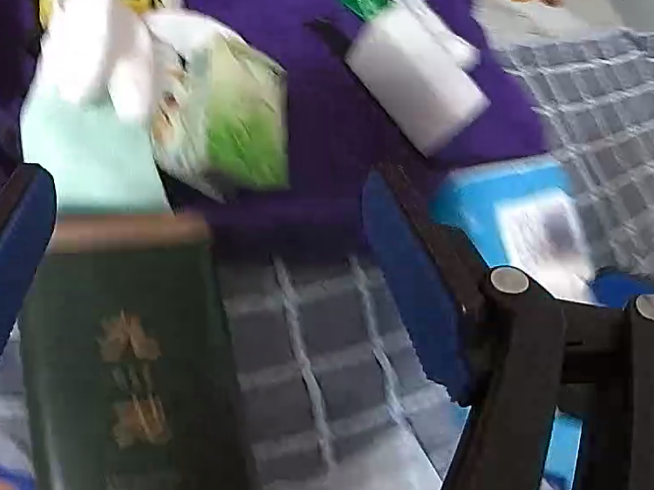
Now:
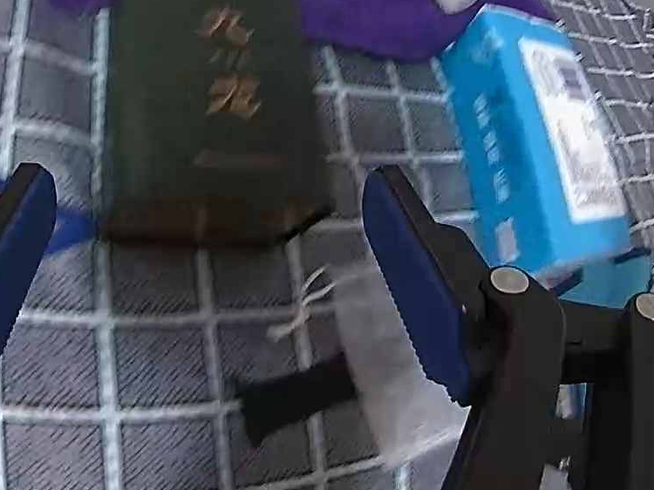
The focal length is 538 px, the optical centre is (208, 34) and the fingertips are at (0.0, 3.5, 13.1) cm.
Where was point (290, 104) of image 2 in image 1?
[206, 406]
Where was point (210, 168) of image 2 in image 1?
out of view
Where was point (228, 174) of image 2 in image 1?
out of view
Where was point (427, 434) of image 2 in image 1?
out of view
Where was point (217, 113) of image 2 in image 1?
[125, 439]
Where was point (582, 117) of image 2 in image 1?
[575, 275]
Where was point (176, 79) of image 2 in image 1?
[79, 407]
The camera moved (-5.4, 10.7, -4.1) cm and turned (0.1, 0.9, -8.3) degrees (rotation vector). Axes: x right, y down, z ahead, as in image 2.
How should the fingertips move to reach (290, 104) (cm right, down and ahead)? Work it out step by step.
Same point in image 1: (206, 406)
Lens distortion: too large to triangulate
Depth by eye ≈ 19.8 cm
Right of the camera = (x - centre x) * depth / focal length = (290 - 208) * 19.8 / 538 = 3.0 cm
Down from the camera = (y - centre y) * depth / focal length = (104 - 34) * 19.8 / 538 = 2.6 cm
Offset = (right, down, depth) - fingertips = (3.0, 2.6, 19.8) - (0.0, 3.5, 13.1) = (3.0, -0.9, 6.7) cm
Between the fingers? no
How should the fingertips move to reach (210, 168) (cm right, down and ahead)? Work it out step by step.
Same point in image 1: out of view, so can't triangulate
Depth by eye ≈ 17.2 cm
Right of the camera = (x - centre x) * depth / focal length = (210 - 208) * 17.2 / 538 = 0.1 cm
Down from the camera = (y - centre y) * depth / focal length = (168 - 34) * 17.2 / 538 = 4.3 cm
Offset = (right, down, depth) - fingertips = (0.1, 4.3, 17.2) - (0.0, 3.5, 13.1) = (0.1, 0.8, 4.1) cm
Between the fingers? no
